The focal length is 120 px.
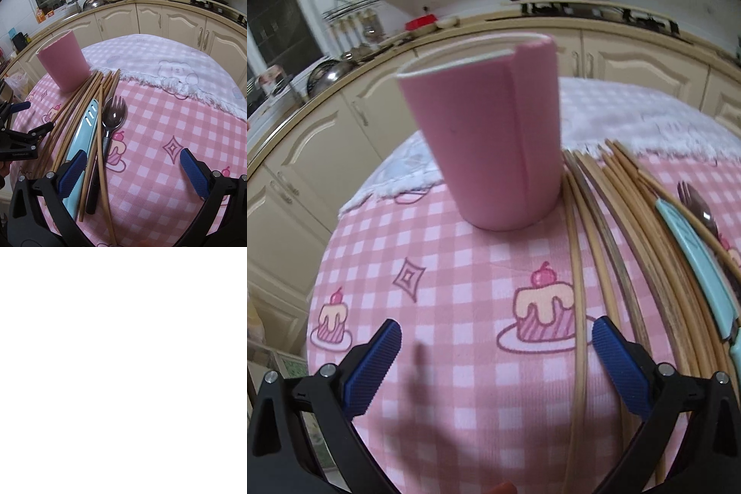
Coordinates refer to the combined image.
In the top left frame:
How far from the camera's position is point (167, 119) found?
14.9 cm

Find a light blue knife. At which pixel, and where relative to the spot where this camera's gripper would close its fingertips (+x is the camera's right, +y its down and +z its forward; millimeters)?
[83,133], offset (-67, -16, 23)

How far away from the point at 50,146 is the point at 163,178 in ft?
0.582

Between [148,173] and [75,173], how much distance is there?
0.079m

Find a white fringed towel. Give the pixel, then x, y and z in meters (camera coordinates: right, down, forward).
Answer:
[171,63], at (0.092, -0.119, 0.195)

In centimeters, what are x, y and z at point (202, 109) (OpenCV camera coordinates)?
(11.5, -1.9, 14.3)

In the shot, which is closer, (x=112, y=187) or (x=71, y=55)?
(x=112, y=187)

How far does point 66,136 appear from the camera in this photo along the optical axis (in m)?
0.165

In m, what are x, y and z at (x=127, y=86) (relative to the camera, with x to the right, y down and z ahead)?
(0.007, -0.061, 0.190)

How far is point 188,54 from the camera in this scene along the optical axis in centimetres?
20.1

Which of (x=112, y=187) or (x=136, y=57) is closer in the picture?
(x=112, y=187)

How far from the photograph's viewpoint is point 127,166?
134 mm

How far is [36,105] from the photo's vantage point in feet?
0.761

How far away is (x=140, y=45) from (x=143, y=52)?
0.040 m

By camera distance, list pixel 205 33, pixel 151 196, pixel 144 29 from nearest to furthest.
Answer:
pixel 151 196, pixel 205 33, pixel 144 29

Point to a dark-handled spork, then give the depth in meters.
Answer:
[112, 118], 0.159 meters

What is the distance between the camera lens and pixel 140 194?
0.115 meters

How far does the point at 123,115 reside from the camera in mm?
159

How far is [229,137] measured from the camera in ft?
0.371

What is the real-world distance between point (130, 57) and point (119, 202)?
0.259 m
